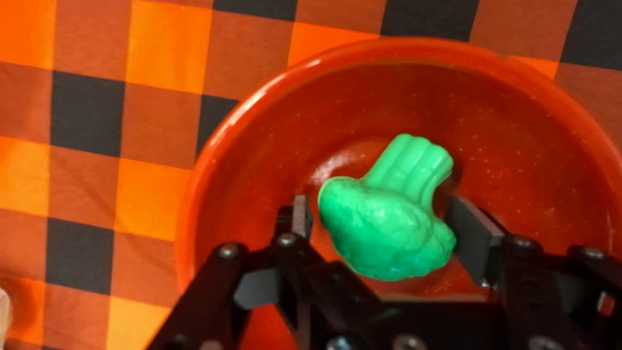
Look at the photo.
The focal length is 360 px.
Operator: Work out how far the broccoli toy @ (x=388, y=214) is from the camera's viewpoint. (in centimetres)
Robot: about 12.8cm
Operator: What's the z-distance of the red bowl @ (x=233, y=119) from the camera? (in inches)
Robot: about 4.9in
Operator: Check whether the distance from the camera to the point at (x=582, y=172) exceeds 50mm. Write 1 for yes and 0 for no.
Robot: 1
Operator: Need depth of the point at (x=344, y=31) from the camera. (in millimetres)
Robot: about 167mm
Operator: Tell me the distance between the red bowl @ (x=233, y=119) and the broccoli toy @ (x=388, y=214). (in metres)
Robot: about 0.064m
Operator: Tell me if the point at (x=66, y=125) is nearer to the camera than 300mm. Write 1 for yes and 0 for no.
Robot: 1
